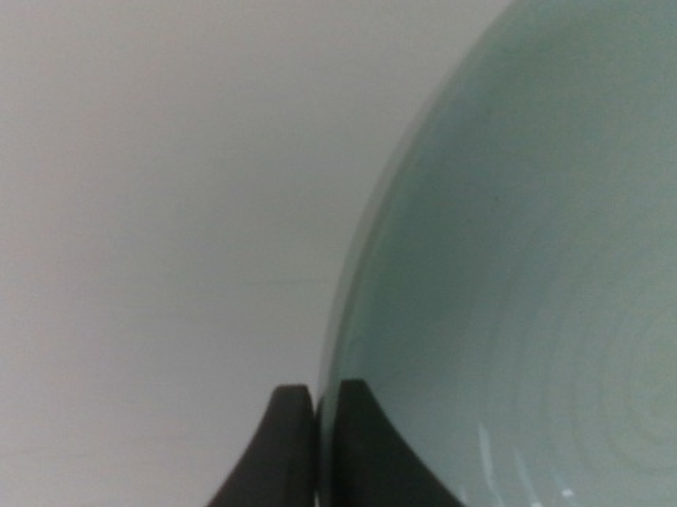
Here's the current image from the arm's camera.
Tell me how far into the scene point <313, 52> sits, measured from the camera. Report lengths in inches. 9.2
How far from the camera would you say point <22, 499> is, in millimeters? 215
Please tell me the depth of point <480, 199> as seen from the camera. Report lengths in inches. 4.9
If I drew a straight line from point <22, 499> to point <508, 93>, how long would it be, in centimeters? 18.5
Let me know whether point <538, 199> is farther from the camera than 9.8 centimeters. Yes
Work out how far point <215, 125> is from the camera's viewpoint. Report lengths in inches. 8.9
